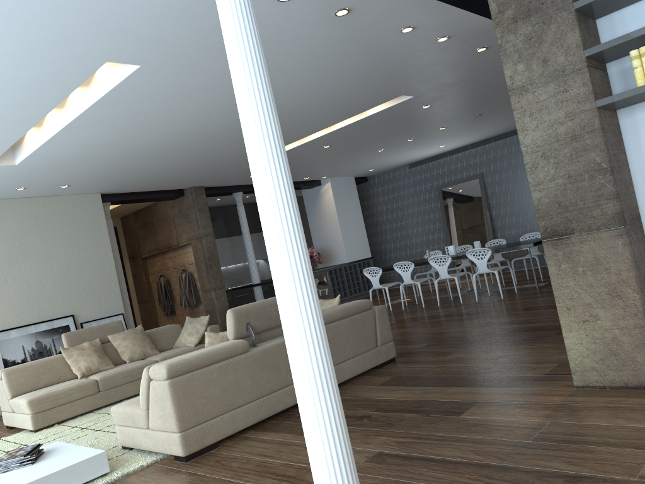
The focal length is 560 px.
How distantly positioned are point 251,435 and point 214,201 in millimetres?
9505

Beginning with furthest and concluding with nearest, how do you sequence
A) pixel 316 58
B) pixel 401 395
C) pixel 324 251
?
pixel 324 251, pixel 316 58, pixel 401 395

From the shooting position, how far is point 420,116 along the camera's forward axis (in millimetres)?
8635

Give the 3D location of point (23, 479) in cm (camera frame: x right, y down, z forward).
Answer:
(-197, 156, 368)

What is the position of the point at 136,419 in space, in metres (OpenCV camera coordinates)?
(-1.41, 1.35, 4.26)

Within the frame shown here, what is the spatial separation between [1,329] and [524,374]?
23.0 feet

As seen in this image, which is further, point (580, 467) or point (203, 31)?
point (203, 31)

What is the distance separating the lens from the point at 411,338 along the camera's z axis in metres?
6.80

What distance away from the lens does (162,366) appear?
12.9 ft

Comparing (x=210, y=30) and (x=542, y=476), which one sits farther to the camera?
(x=210, y=30)

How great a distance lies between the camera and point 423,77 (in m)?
6.52

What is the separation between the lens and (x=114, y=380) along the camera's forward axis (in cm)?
658

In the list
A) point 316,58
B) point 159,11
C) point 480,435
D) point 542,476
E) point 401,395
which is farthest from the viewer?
point 316,58

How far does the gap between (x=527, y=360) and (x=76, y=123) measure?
15.6 ft

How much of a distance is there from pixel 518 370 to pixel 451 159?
30.4 feet

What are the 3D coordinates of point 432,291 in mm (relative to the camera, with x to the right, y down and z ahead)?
(2316, 1042, 11768)

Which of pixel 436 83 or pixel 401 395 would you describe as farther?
pixel 436 83

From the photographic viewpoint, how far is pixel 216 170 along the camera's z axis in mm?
9422

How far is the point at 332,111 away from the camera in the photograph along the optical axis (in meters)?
7.15

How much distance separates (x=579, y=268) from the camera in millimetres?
3575

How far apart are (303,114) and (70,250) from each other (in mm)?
4393

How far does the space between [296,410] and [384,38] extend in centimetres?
333

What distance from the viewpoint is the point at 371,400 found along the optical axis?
14.6ft
